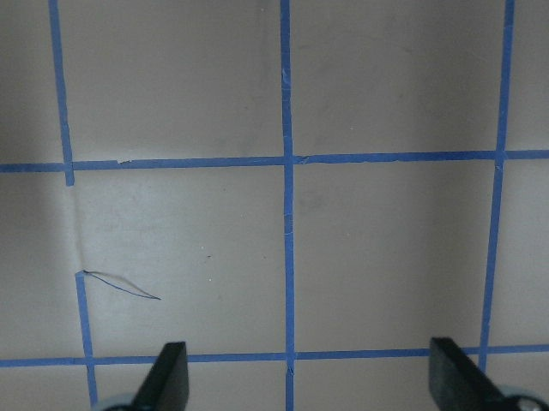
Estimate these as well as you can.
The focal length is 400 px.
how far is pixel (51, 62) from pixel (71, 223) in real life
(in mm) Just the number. 178
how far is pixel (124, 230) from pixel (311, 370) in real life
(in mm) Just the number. 284
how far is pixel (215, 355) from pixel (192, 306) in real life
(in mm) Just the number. 70
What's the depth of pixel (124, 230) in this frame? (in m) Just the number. 0.461
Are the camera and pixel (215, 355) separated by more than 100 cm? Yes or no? no
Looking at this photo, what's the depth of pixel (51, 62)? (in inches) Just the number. 16.8
